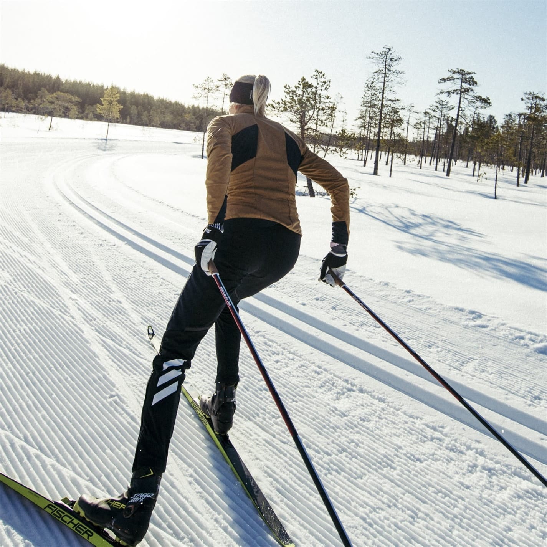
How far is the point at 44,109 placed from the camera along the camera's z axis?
62438mm

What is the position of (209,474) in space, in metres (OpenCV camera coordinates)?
(-0.30, 0.95, 1.90)

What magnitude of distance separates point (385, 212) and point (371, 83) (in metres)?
23.3

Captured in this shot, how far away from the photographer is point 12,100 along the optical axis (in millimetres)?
64938

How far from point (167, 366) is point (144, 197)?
29.9ft

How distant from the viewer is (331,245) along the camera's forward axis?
2461 mm

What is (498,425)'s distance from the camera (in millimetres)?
2408

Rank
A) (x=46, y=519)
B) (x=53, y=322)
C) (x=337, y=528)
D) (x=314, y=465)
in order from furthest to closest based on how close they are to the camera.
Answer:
1. (x=53, y=322)
2. (x=314, y=465)
3. (x=46, y=519)
4. (x=337, y=528)

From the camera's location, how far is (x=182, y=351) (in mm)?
1711

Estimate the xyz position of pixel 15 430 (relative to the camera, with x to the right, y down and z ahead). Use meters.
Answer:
(-1.32, 0.80, 2.05)

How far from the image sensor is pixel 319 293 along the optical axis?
4395 mm

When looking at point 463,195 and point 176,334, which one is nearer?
point 176,334

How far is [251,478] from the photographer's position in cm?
186

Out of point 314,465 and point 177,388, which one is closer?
point 177,388

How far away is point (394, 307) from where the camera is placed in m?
4.18

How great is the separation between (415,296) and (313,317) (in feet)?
4.80

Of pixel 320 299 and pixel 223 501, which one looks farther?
pixel 320 299

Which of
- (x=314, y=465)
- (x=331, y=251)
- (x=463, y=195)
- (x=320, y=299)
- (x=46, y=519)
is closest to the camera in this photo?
(x=46, y=519)

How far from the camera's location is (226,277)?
1804mm

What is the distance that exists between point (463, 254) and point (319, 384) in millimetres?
5807

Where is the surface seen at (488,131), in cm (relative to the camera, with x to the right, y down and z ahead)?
(2063, -1365, 3869)

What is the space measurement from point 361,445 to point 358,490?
31 cm

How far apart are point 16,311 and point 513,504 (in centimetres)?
366
